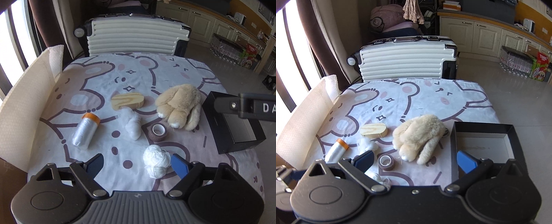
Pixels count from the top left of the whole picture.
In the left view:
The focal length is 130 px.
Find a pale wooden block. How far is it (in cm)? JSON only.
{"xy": [127, 102], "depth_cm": 34.9}
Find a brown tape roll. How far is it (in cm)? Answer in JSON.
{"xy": [157, 132], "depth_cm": 32.3}
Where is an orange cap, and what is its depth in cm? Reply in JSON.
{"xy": [92, 117], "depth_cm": 30.0}
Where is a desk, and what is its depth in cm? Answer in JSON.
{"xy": [138, 72], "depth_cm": 46.6}
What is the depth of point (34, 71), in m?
0.282
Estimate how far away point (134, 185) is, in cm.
25.5
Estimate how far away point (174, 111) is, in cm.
31.6
